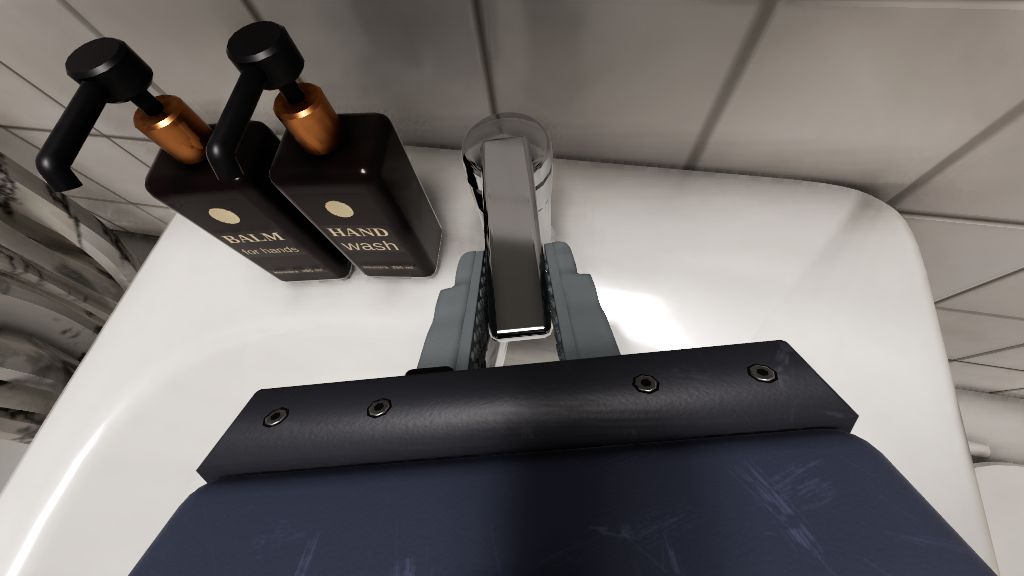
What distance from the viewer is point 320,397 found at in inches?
3.02

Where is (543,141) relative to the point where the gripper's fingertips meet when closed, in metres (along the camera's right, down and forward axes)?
(0.014, -0.063, 0.023)

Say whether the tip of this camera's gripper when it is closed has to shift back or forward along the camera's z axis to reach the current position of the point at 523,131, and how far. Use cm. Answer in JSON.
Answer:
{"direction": "forward", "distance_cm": 2.2}

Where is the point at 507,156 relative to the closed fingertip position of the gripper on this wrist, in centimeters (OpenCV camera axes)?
(-0.4, -5.1, 1.0)

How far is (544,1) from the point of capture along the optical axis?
0.206 metres

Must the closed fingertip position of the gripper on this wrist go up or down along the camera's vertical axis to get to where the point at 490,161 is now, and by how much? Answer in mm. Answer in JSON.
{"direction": "up", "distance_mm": 49}

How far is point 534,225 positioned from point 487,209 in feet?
0.073

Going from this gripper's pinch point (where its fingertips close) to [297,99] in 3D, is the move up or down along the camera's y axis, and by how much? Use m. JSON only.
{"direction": "up", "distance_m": 0.072}

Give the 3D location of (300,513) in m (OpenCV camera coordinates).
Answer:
(-0.031, 0.033, 0.056)

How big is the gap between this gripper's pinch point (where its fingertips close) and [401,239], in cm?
9.6

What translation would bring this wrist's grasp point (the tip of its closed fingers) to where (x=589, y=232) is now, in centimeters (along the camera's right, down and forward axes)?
(5.6, -3.2, 11.9)

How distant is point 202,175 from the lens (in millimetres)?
186

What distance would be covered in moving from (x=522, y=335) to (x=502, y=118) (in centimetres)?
11.7

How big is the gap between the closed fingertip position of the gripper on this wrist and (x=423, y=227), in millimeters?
107

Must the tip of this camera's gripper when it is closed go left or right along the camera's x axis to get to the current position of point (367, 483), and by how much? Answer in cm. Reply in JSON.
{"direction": "left", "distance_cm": 2.4}

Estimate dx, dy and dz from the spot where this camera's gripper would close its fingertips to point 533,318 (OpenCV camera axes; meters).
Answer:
(0.006, 0.020, -0.024)

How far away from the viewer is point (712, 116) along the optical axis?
0.251 m

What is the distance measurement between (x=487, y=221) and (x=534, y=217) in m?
0.020

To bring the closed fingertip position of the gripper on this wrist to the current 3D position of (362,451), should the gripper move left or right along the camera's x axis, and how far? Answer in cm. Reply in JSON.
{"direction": "left", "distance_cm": 2.7}

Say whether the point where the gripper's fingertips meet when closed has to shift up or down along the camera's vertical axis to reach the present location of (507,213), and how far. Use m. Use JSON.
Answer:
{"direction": "up", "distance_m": 0.023}
